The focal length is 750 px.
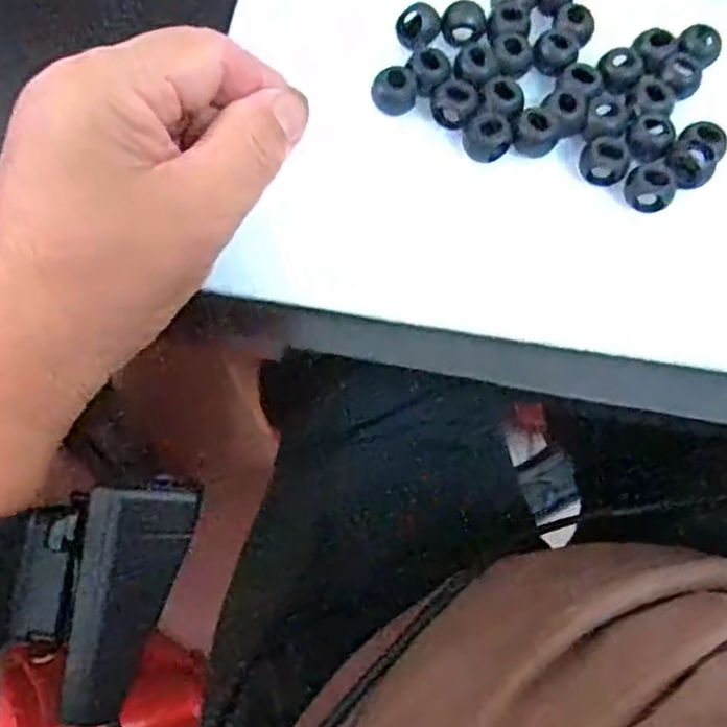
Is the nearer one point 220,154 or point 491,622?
point 220,154

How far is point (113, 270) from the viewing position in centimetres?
19.4

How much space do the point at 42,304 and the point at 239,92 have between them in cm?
8.8

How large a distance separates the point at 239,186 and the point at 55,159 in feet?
0.156

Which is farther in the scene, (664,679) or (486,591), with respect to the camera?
(486,591)

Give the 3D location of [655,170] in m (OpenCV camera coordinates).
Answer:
(0.106, -0.070, 0.272)

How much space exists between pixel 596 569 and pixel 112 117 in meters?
0.232

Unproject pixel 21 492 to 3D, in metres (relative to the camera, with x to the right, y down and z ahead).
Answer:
(-0.089, 0.034, 0.195)

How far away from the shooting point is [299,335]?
269mm

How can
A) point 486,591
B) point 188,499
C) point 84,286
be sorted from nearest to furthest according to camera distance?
point 84,286 < point 188,499 < point 486,591

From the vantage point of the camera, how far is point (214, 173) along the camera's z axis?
20.5cm

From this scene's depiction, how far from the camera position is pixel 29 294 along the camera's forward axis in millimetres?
187

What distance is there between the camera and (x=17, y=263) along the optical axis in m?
0.186

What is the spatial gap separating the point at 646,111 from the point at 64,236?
0.215 m

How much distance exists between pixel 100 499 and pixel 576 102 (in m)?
0.217

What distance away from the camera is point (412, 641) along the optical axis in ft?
1.005

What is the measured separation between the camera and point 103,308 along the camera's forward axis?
0.641 feet

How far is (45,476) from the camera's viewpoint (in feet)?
0.658

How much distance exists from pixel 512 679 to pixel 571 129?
0.197m

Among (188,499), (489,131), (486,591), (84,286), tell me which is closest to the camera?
(84,286)

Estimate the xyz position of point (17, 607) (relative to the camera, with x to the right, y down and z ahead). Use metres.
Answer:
(-0.092, 0.065, 0.199)

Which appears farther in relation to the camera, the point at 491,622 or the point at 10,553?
the point at 491,622

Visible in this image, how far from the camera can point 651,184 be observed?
268 mm
